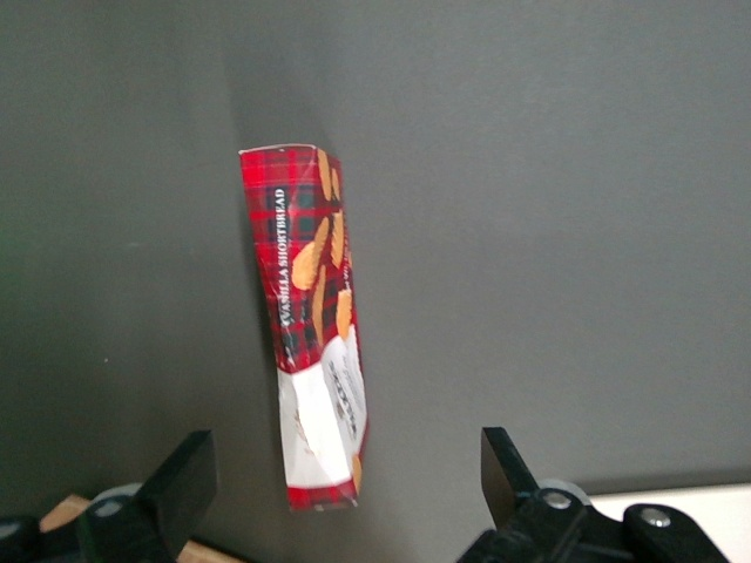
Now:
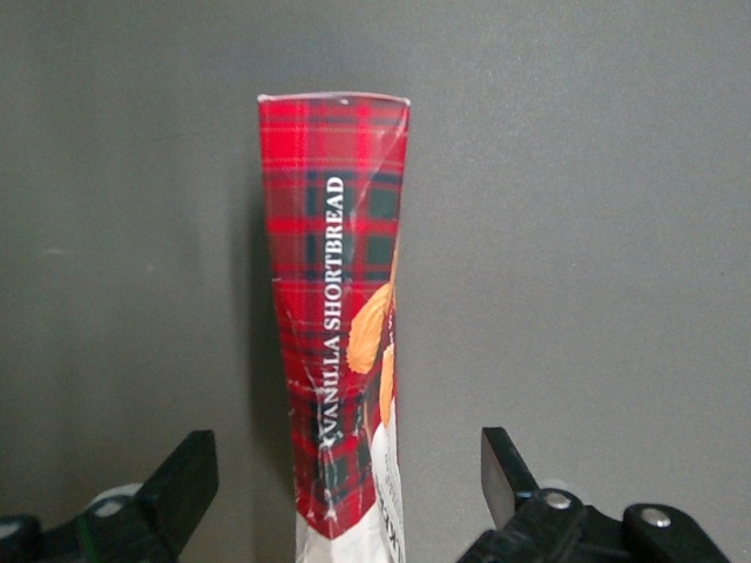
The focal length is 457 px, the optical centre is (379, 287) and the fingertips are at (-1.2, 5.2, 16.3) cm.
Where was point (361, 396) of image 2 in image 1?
[303, 301]
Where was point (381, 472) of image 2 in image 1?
[339, 364]
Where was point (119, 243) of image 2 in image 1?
[172, 236]
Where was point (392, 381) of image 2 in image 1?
[350, 314]
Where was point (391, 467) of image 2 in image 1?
[350, 367]
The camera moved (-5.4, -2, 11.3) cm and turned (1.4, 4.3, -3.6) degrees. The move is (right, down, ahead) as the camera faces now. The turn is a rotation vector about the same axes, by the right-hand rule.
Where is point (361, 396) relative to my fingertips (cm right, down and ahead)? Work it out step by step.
In image 1: (303, 301)
Lens distortion: small
Without the rotation = (303, 301) rotated by (-1.4, -4.3, 3.6) degrees = (266, 307)
Disparity in x = 266 − 361 = -95 px
Pixels from centre = 266 − 379 = -113 px
Depth = (focal length × move right − pixels from centre × move ahead) ÷ disparity = (457 × (-5.4) − (-113) × 11.3) ÷ (-95) = (-2467.8 − (-1276.9)) ÷ (-95) = -1190.9 ÷ (-95) = 12.5 cm
Right of the camera = (x − centre x) × depth ÷ focal length = (361 − 379) × 12.5 ÷ 457 = -0.5 cm
Down from the camera = (y − centre y) × depth ÷ focal length = (396 − 287) × 12.5 ÷ 457 = 3.0 cm
From the fingertips = (right, down, depth) − fingertips = (-0.5, 3.0, 12.5) − (-1.2, 5.2, 16.3) = (0.7, -2.2, -3.8) cm
Between the fingers? no
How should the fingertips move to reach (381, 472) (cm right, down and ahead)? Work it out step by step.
In image 1: (339, 364)
Lens distortion: small
Without the rotation = (339, 364) rotated by (-1.4, -4.3, 3.6) degrees = (299, 373)
Disparity in y = 373 − 472 = -99 px
Pixels from centre = 373 − 287 = 86 px
Depth = (focal length × move down − pixels from centre × move ahead) ÷ disparity = (457 × (-2) − 86 × 11.3) ÷ (-99) = (-914 − 971.8) ÷ (-99) = -1885.8 ÷ (-99) = 19.0 cm
Right of the camera = (x − centre x) × depth ÷ focal length = (381 − 379) × 19.0 ÷ 457 = 0.1 cm
Down from the camera = (y − centre y) × depth ÷ focal length = (472 − 287) × 19.0 ÷ 457 = 7.7 cm
From the fingertips = (right, down, depth) − fingertips = (0.1, 7.7, 19.0) − (-1.2, 5.2, 16.3) = (1.3, 2.5, 2.7) cm
Between the fingers? no
